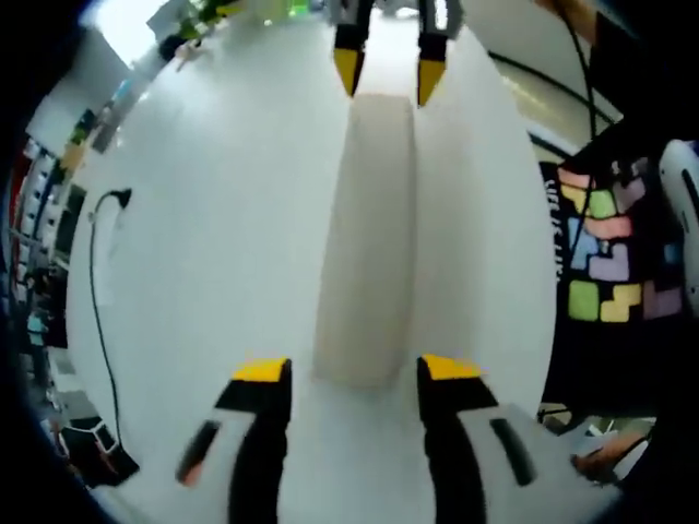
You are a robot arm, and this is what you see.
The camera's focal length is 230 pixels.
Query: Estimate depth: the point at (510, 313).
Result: 0.143m from the camera.
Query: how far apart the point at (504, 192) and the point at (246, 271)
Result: Roughly 0.230m in a straight line.
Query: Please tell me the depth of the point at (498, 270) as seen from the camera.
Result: Estimated at 0.151m.
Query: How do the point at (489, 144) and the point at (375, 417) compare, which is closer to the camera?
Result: The point at (375, 417) is the nearer one.
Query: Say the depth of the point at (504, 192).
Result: Looks like 0.165m.
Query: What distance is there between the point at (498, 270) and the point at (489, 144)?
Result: approx 0.125m
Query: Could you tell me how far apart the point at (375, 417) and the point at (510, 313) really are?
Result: approx 0.128m
